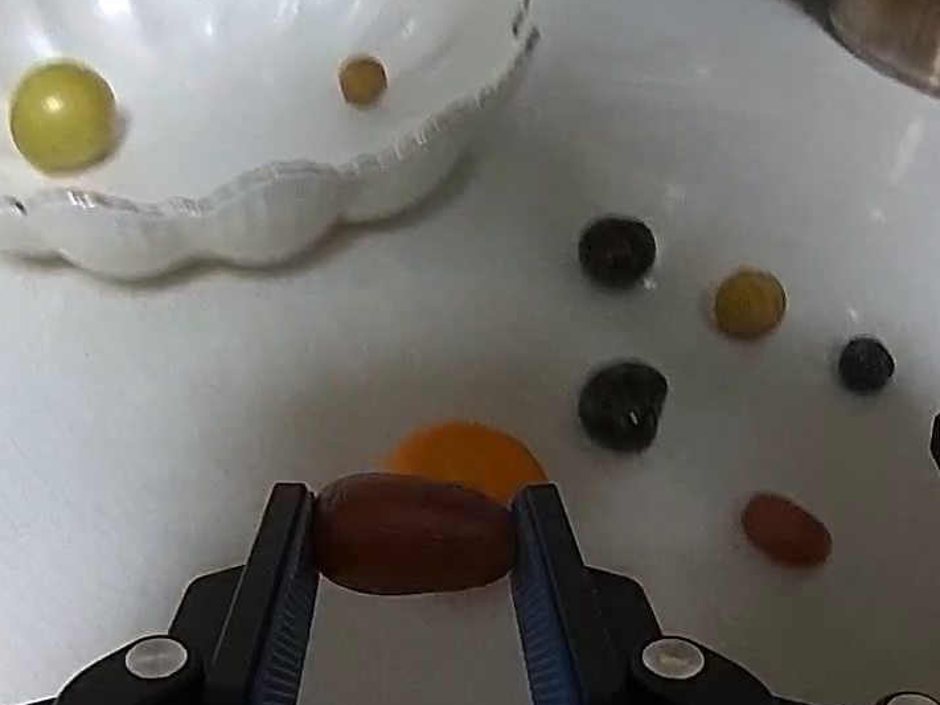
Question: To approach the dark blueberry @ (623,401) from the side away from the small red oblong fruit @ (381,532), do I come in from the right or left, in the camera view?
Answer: right

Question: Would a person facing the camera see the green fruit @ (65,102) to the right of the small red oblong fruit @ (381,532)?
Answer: yes

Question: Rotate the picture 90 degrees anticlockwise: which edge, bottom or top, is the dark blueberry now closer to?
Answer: top

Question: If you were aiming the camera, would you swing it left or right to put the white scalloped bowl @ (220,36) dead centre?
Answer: left

